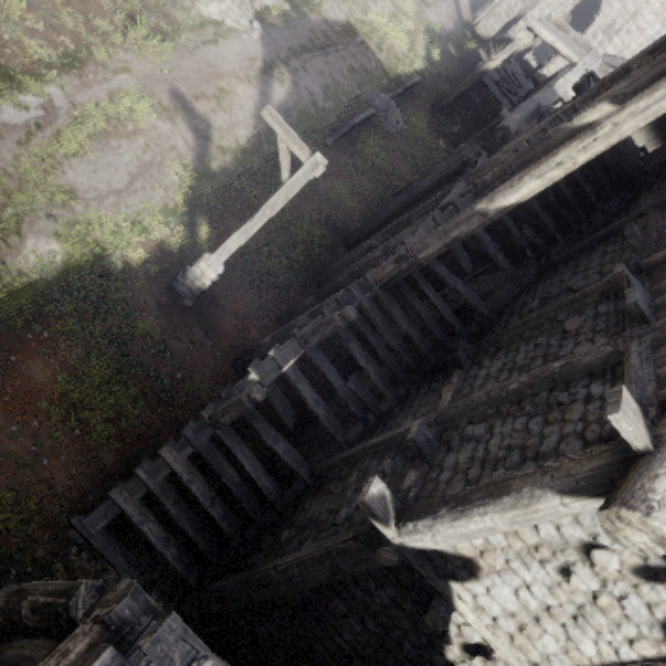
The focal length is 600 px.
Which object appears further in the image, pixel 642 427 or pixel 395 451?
pixel 395 451

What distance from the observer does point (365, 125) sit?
2454 cm

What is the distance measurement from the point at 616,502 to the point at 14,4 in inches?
661

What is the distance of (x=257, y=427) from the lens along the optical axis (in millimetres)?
10868

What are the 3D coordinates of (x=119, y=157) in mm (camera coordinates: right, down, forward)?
(-5339, -4315, 14643)

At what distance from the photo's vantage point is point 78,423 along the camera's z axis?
10.5 metres

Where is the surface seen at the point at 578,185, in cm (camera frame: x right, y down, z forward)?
(515, -311, 1438)

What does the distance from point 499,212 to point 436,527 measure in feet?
18.3

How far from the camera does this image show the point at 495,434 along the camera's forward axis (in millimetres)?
8293

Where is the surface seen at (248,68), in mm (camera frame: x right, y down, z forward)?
(-2942, -8615, 20330)

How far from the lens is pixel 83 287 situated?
40.3ft

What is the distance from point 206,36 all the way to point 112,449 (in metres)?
14.6

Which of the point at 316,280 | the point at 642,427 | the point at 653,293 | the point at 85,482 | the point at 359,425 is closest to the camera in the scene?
the point at 642,427

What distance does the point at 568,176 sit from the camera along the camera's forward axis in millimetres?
14358

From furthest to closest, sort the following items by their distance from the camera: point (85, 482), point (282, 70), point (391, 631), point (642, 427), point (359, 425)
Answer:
point (282, 70) → point (359, 425) → point (85, 482) → point (391, 631) → point (642, 427)

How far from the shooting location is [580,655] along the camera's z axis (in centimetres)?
744

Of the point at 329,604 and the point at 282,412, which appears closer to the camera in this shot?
the point at 329,604

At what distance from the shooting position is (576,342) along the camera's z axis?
9.42m

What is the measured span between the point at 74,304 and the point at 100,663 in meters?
9.10

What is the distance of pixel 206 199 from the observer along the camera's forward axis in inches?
632

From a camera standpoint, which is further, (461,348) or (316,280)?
(316,280)

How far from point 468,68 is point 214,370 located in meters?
26.5

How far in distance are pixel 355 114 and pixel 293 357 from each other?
15.9 meters
